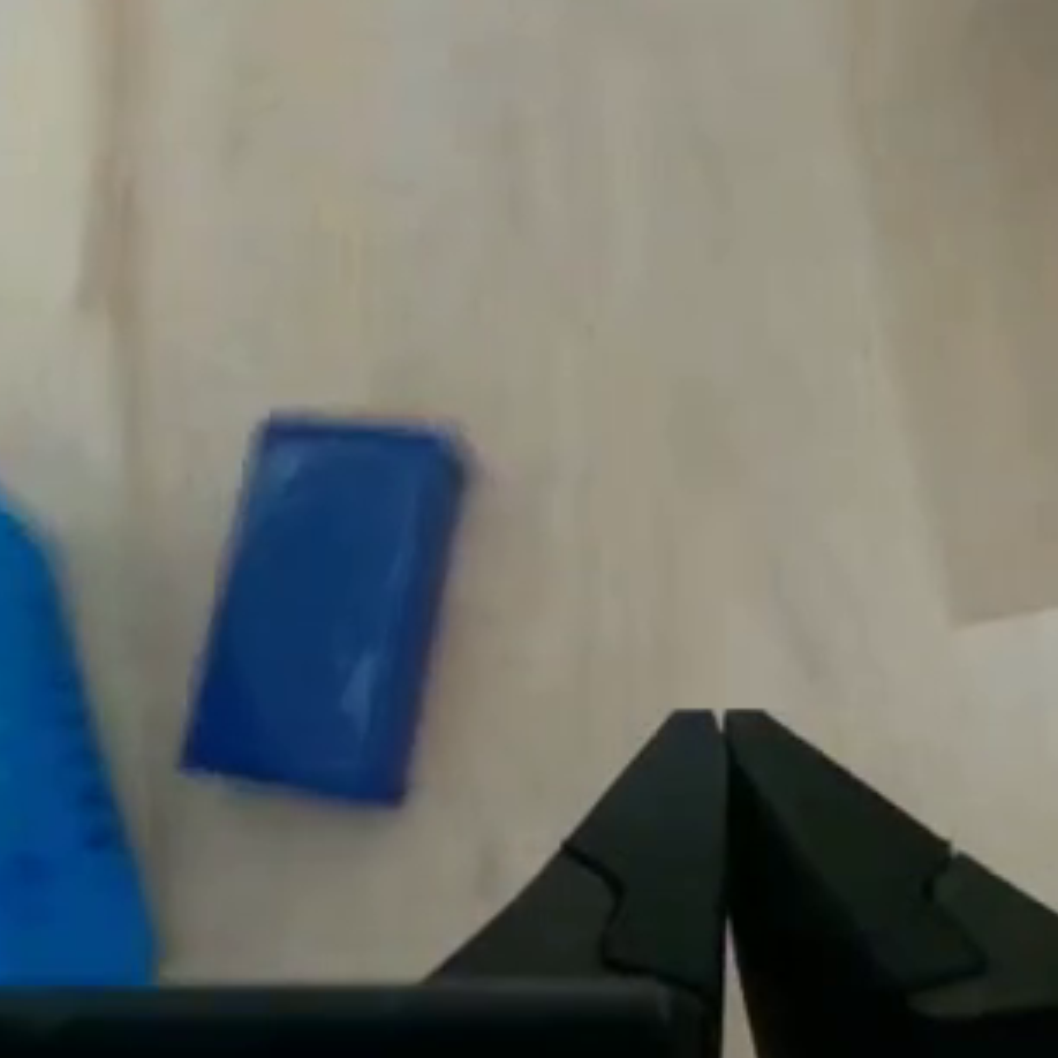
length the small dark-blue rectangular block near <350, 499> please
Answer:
Approx. 6.0 cm.
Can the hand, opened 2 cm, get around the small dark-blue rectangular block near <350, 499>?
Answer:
No.
